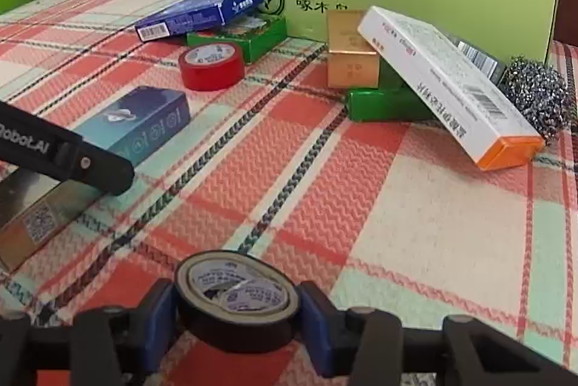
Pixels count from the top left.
(1) how wide is the black tape roll, more than 8.3 cm?
Options: Yes | No
Solution: No
(2) Need depth of the white box from the camera.
Options: 19.0 cm | 10.0 cm | 5.3 cm | 36.0 cm
Solution: 19.0 cm
(3) Tell me how far into the scene the black tape roll sits, measured from the camera.
Options: 20.9 cm | 11.9 cm | 6.8 cm | 36.7 cm
Solution: 11.9 cm
